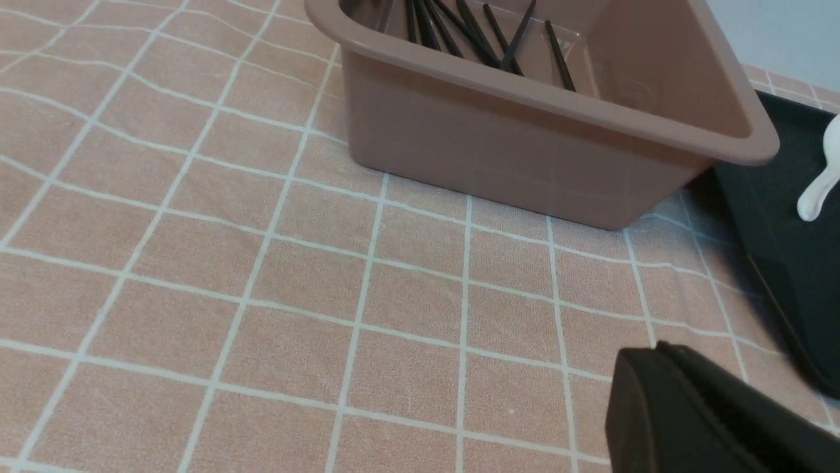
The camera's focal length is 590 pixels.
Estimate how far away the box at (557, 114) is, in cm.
29.3
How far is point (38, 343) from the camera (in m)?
0.21
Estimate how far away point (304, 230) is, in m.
0.28
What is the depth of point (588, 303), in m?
0.30
